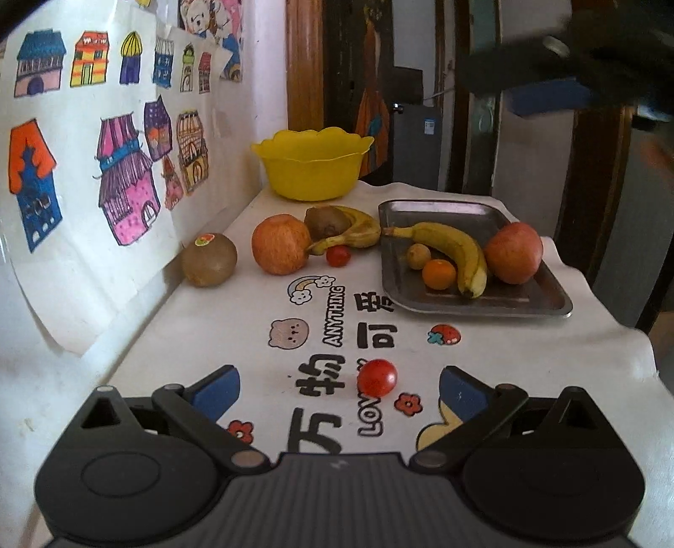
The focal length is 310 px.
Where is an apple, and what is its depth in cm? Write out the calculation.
Position in the image: (281, 243)
Edge pixels: (273, 216), (289, 274)
Size in the image = √((289 − 273)² + (274 − 216)²) = 60 px
True size ≈ 6.3 cm
Depth = focal length × true size / size in the image = 310 × 6.3 / 60 = 32.5 cm
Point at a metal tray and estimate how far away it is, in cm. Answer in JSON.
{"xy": [539, 297], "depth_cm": 28.2}
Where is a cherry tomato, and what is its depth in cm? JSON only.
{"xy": [377, 377], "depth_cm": 18.6}
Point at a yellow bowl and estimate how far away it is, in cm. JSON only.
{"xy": [312, 165], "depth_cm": 45.2}
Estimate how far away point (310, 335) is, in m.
0.245
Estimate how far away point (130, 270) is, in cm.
21.6
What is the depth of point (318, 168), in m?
0.461
